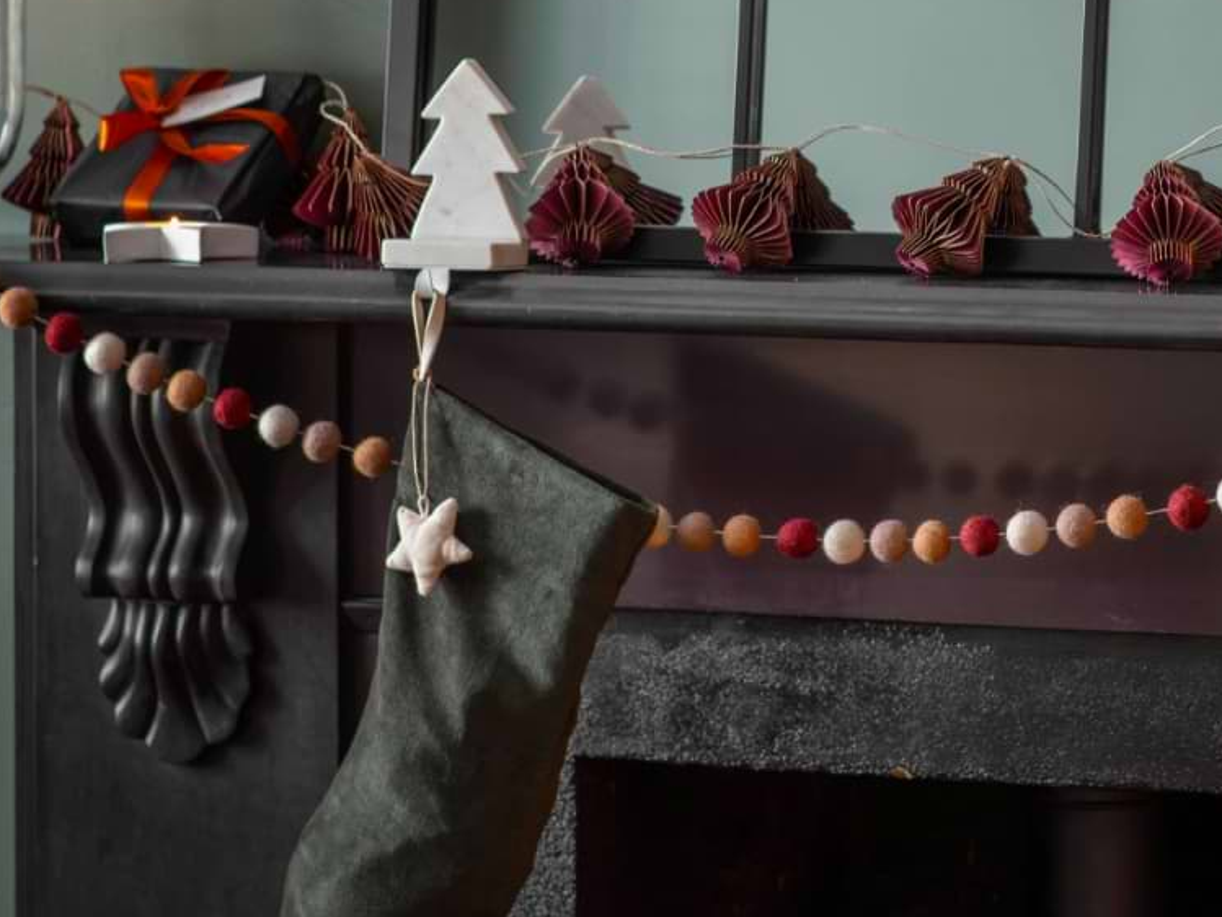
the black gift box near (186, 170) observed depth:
243 cm
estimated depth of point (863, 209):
242 cm
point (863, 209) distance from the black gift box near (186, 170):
46 cm
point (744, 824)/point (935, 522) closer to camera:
Point (935, 522)
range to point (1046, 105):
240 cm
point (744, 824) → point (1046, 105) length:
61 cm
